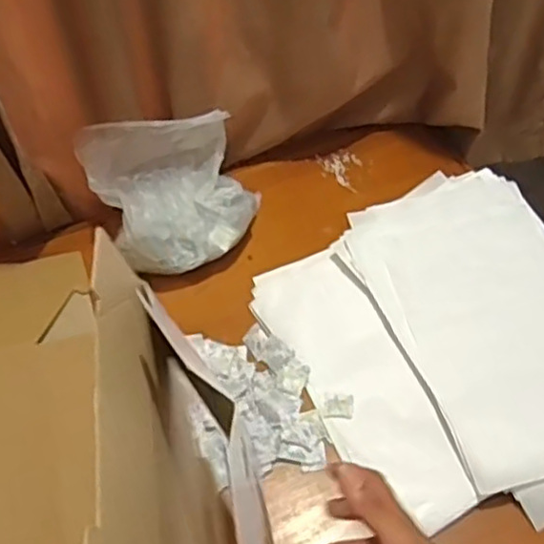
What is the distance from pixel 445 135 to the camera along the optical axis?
3.442 ft

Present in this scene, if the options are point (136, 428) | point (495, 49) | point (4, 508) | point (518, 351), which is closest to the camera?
point (136, 428)

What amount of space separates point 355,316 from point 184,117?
1.113 feet

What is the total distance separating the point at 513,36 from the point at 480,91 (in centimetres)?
12.8

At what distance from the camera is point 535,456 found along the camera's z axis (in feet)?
2.462

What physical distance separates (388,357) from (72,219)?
1.606 ft

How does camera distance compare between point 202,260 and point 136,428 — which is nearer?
point 136,428

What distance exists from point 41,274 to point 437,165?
57.9 cm

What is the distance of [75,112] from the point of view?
86.9 centimetres

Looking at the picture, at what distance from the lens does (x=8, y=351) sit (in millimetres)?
828

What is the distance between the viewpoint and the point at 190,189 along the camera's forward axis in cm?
93.2

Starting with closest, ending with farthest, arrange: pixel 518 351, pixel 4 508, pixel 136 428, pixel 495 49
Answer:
1. pixel 136 428
2. pixel 4 508
3. pixel 518 351
4. pixel 495 49

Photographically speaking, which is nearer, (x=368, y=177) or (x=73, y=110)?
(x=73, y=110)

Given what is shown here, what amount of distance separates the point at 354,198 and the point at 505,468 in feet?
1.390

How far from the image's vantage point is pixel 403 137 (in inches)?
41.92

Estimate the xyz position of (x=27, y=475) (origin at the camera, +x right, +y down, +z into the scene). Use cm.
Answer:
(-25.2, 20.9, 74.0)

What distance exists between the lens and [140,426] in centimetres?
52.0

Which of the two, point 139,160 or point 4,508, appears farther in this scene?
point 139,160

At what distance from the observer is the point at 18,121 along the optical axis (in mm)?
802

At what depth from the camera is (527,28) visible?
96.9 cm

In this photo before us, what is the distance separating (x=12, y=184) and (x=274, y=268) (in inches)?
13.53

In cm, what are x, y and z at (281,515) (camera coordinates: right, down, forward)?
(1.0, 25.8, 75.5)

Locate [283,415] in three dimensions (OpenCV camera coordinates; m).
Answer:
(0.014, 0.164, 0.809)
